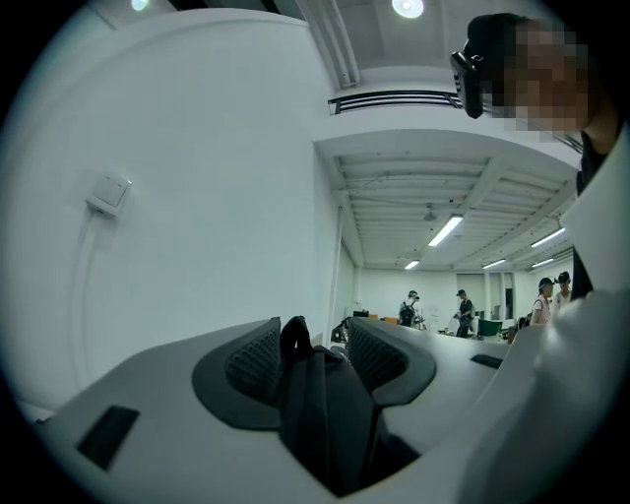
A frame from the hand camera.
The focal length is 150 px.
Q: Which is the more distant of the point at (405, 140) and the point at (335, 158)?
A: The point at (335, 158).
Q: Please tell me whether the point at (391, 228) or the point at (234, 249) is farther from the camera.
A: The point at (391, 228).
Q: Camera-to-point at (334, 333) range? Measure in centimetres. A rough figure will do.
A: 300 cm.
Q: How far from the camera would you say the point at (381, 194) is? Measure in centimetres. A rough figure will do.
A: 211 cm.
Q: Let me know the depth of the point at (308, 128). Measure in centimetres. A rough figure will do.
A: 111 cm.
